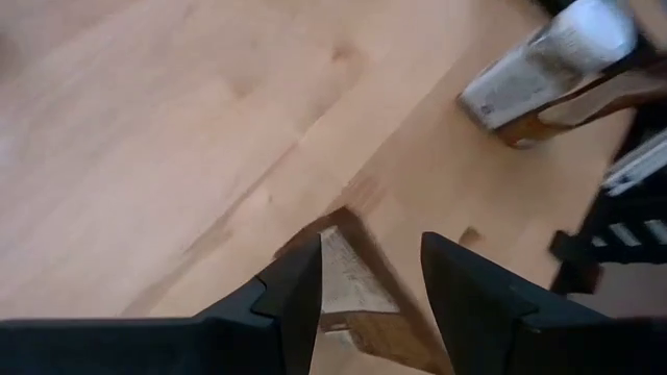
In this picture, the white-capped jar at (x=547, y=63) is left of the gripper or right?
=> right
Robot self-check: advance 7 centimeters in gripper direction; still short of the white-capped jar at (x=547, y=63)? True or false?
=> True
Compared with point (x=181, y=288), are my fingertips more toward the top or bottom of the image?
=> Top
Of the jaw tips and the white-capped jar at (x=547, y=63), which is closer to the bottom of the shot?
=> The jaw tips
